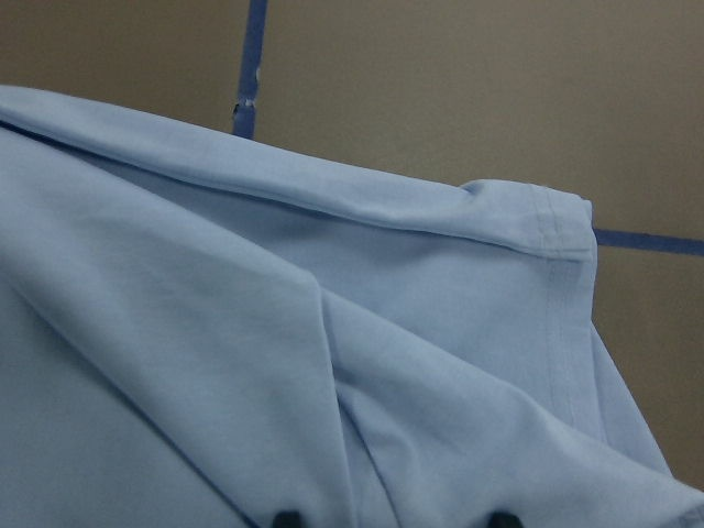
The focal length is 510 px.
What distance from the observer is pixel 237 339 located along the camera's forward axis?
175mm

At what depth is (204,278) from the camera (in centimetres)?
18.1

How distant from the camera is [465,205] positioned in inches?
9.40

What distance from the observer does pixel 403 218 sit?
8.91 inches

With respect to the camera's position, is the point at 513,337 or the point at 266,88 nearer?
the point at 513,337

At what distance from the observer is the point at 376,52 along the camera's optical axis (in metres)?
0.300

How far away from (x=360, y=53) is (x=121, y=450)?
0.785 feet

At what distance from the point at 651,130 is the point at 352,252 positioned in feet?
0.720

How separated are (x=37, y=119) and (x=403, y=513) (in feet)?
0.701

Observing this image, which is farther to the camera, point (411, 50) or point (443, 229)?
point (411, 50)

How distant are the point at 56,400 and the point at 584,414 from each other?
19.1 cm

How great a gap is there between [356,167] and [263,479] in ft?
0.465

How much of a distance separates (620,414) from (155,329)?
0.180 m

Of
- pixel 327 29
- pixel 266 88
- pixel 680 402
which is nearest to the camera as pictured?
pixel 680 402

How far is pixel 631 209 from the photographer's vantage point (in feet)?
0.885

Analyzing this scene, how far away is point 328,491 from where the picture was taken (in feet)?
0.530

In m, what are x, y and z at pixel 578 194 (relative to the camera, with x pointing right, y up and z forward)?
(0.118, 0.036, 0.268)

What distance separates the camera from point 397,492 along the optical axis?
16.7 centimetres

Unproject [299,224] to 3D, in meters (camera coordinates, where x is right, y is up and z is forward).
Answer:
(-0.023, 0.016, 0.220)

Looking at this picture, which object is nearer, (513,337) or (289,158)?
(513,337)

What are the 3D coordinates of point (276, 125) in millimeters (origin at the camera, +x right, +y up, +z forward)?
(-38, 68, 253)

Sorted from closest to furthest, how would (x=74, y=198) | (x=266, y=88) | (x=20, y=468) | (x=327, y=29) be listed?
1. (x=20, y=468)
2. (x=74, y=198)
3. (x=266, y=88)
4. (x=327, y=29)

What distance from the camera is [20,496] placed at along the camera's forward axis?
153 mm
